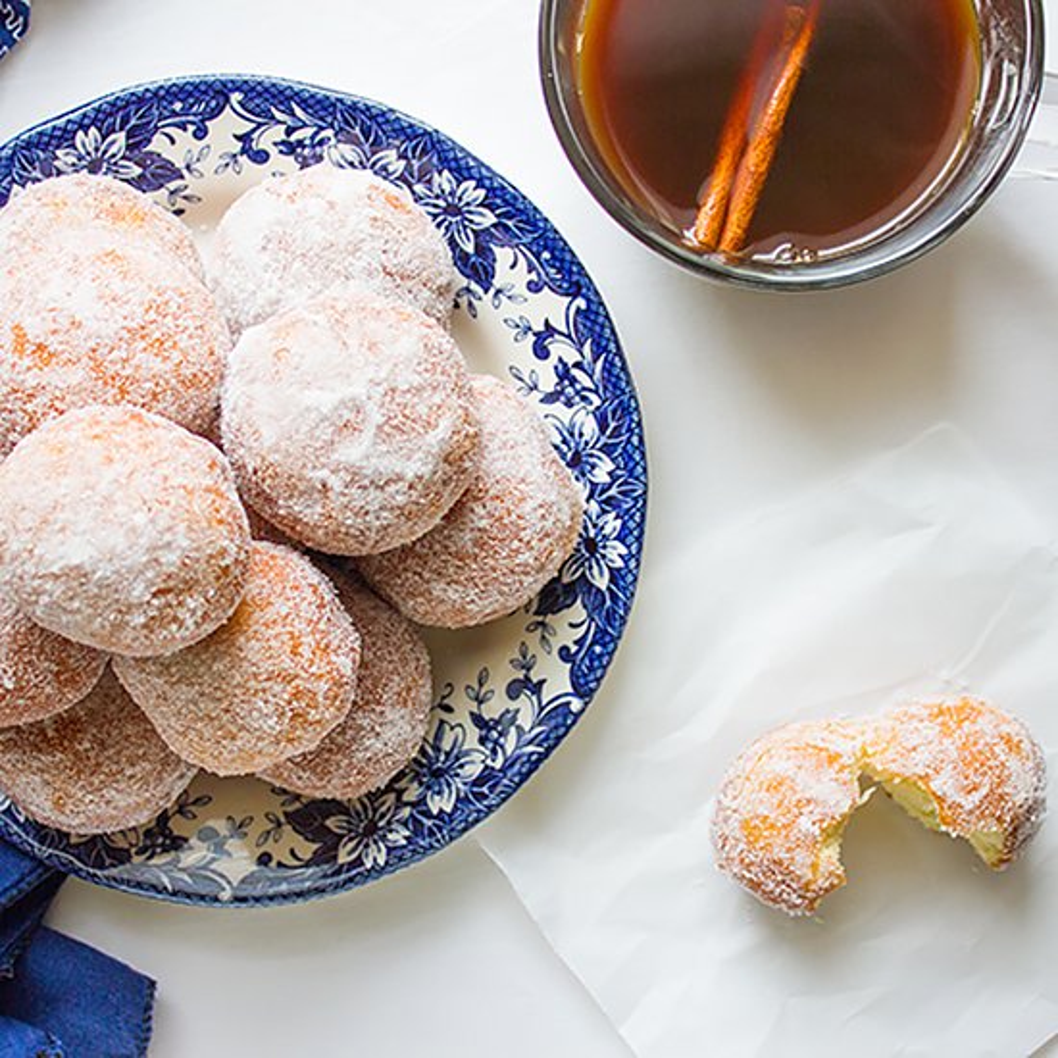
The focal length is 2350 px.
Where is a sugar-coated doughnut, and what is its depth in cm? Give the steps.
Location: (349, 422)
Edges: (281, 316), (420, 535)
Span in the image = sqrt((420 - 281)^2 + (535 - 316)^2) = 259 px
Real span: about 6.1 cm
Depth = focal length * real span / span in the image = 2350 * 6.1 / 259 = 55.3 cm
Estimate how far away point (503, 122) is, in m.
0.657
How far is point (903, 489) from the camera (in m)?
0.660
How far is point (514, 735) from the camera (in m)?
0.634
